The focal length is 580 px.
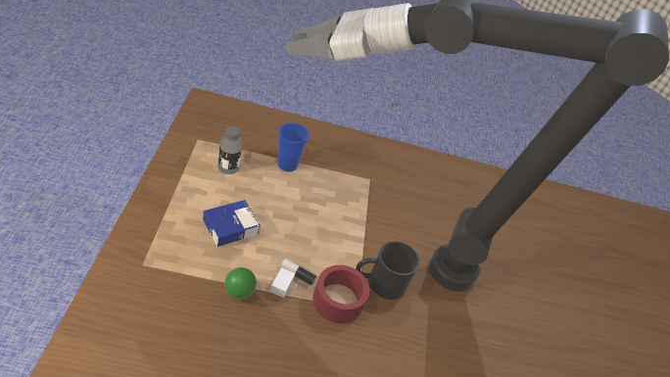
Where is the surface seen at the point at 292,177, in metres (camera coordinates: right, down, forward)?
(-0.096, -0.024, 1.308)

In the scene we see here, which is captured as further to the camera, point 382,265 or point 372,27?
point 382,265

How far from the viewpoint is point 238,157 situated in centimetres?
125.1

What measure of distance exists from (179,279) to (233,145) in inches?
12.17

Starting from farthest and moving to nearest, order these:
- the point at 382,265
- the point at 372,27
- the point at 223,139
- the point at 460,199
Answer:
the point at 460,199, the point at 223,139, the point at 382,265, the point at 372,27

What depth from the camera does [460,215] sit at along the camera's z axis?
1145 millimetres

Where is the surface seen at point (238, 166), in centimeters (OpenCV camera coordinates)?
(-21.2, -4.7, 127.8)

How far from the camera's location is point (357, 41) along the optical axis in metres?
0.927

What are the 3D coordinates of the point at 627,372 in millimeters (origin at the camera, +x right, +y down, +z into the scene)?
(580, 366, 1124)

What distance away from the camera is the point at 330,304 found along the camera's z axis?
40.73 inches

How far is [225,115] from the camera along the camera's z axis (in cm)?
141.5

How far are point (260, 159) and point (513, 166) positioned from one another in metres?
0.590

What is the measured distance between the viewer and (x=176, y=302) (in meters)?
1.032

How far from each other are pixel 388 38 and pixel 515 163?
303mm

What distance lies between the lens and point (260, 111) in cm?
145.2

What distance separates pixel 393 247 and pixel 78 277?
115.1 centimetres

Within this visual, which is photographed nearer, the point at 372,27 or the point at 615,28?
the point at 615,28

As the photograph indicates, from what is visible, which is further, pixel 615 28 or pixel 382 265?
pixel 382 265

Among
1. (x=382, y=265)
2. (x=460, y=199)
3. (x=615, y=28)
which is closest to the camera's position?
(x=615, y=28)

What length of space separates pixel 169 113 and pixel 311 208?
1.391 metres

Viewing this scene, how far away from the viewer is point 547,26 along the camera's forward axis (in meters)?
0.826

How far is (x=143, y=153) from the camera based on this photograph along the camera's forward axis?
2.247 m

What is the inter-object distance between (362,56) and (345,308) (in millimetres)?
442
